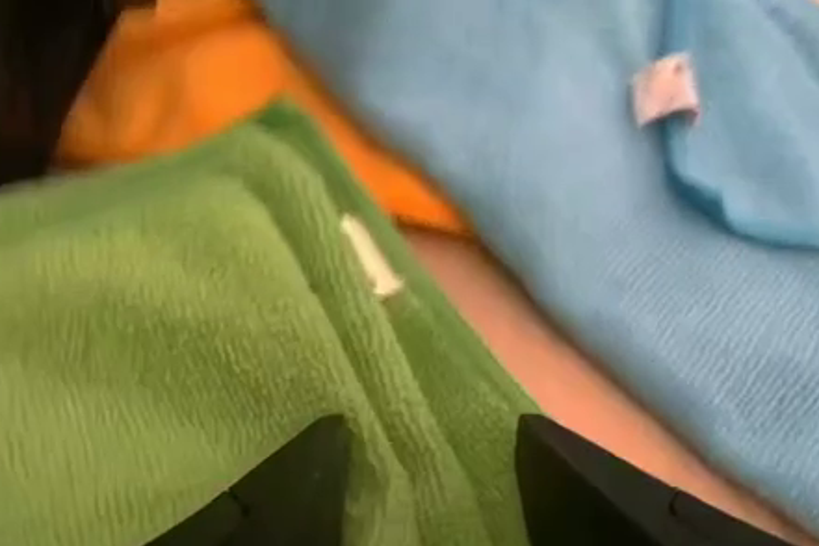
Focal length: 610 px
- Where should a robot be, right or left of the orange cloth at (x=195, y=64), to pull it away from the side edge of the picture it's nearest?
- Right.
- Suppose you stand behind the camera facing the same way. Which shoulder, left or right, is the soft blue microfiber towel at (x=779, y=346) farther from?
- Left.
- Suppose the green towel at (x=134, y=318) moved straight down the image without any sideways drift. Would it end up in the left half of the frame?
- Yes.
